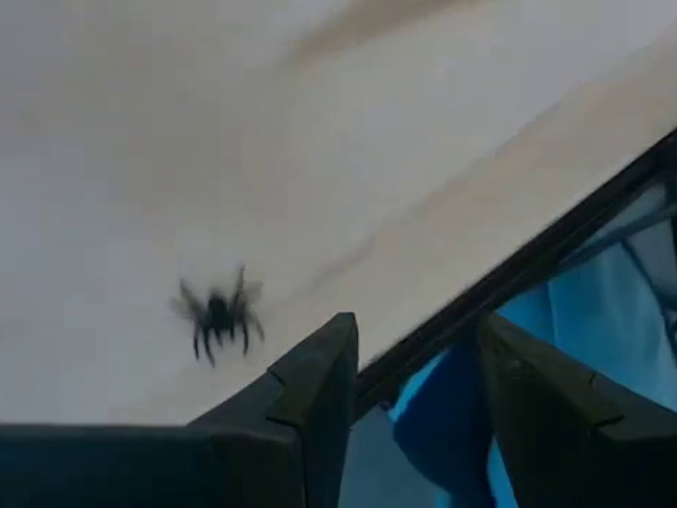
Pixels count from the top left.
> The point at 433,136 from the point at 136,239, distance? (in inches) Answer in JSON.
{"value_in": 4.5}
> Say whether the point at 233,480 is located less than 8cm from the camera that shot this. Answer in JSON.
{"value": true}
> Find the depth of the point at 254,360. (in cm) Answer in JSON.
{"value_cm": 18.8}
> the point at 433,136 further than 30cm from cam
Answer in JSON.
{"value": false}
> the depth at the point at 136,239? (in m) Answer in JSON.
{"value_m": 0.158}
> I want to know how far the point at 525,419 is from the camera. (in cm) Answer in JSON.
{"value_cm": 7.6}
